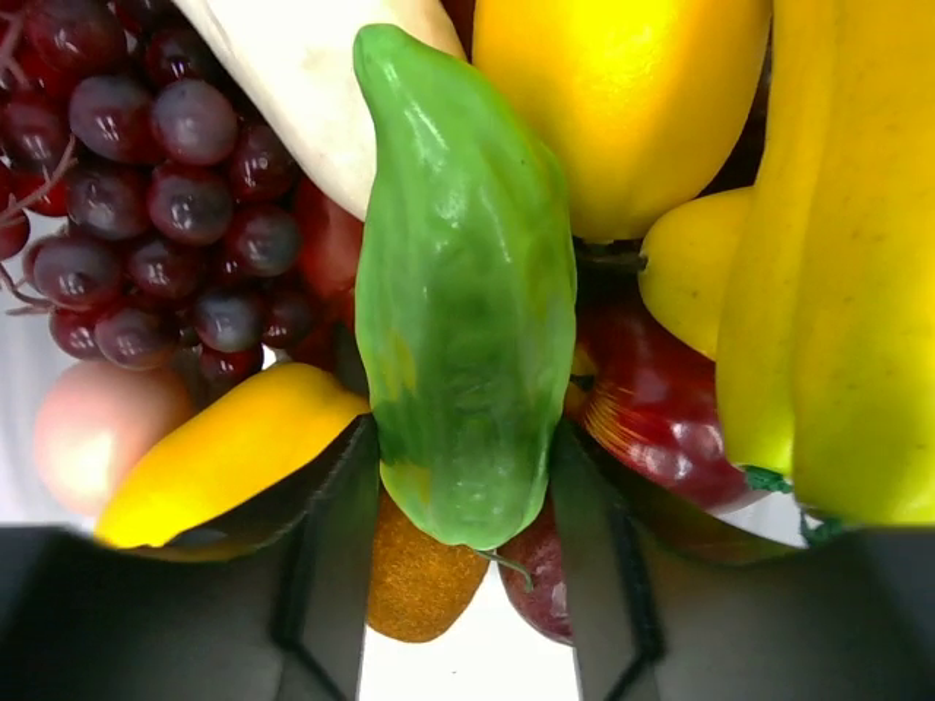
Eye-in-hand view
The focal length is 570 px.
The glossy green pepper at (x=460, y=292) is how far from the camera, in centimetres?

Roughly 10.7 centimetres from the viewpoint.

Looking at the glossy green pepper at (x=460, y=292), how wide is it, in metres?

0.046 metres

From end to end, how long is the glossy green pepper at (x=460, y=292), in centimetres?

Roughly 10.5 centimetres.

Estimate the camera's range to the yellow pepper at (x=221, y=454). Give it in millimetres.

164 millimetres, roughly.

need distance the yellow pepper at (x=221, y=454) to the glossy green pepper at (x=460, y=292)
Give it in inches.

It's about 3.9 inches.

